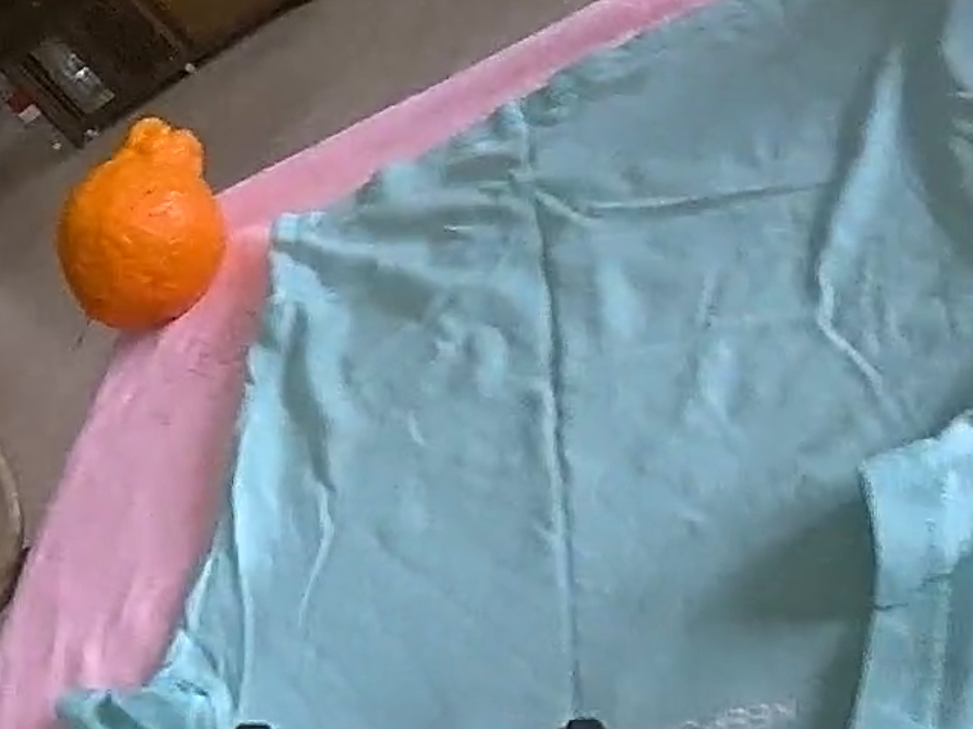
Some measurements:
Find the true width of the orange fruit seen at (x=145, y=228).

9.7 cm.

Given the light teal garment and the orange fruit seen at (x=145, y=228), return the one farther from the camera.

The orange fruit.

